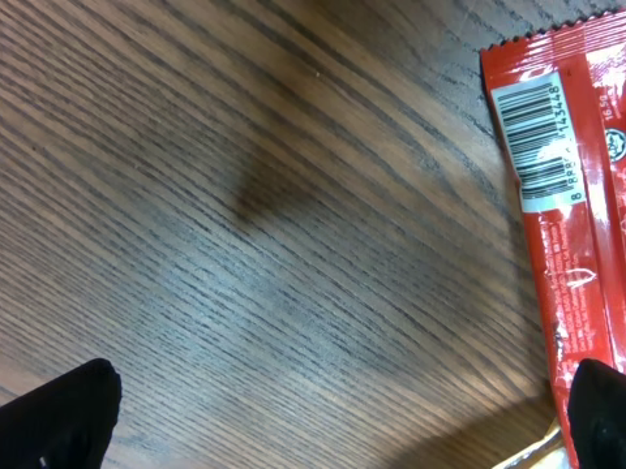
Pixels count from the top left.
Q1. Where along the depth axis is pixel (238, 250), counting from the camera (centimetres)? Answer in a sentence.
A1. Pixel (238, 250) appears at a camera distance of 13.3 centimetres.

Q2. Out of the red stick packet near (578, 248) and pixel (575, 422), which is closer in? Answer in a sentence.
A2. Looking at the red stick packet near (578, 248) and pixel (575, 422), the camera sits closer to pixel (575, 422).

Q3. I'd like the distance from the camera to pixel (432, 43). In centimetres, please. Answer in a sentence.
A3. Measured from the camera, pixel (432, 43) is 10.4 centimetres away.

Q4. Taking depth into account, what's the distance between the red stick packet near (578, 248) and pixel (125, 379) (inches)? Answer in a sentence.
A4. distance from the red stick packet near (578, 248) to pixel (125, 379) is roughly 6.2 inches

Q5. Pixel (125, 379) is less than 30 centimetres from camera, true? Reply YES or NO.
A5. YES

